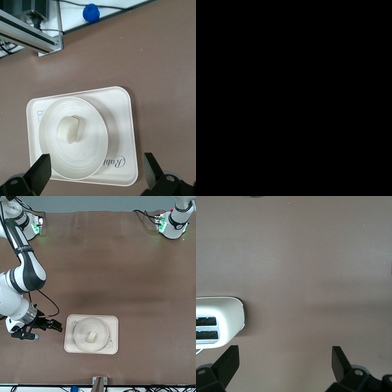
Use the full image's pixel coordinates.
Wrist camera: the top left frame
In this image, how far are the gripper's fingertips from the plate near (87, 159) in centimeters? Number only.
24.6
